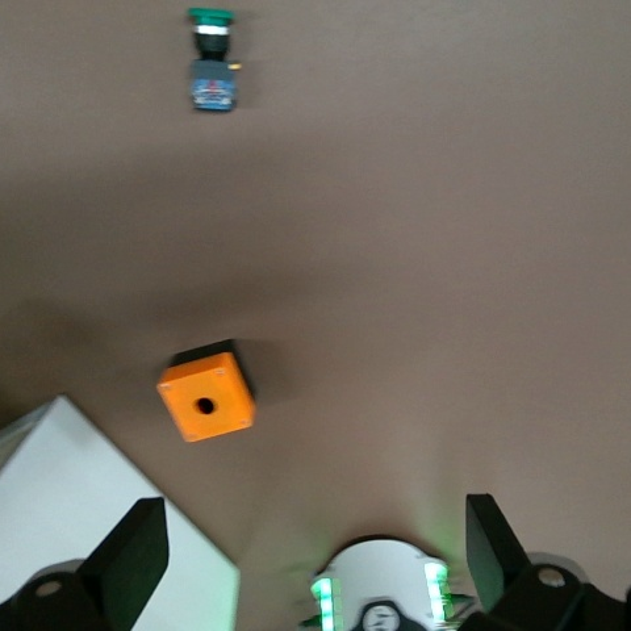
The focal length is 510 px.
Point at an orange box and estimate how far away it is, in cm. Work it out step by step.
Position in the image: (205, 388)
Opposite edges: (194, 350), (217, 434)
Apparent size = √((217 − 194)² + (434 − 350)²) = 87 px
Physical size ≈ 9.6 cm
Depth = focal length × physical size ÷ apparent size = 510 × 9.6 ÷ 87 = 56.3 cm
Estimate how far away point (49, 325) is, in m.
0.551
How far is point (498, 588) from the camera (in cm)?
11.8
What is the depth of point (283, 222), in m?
0.517
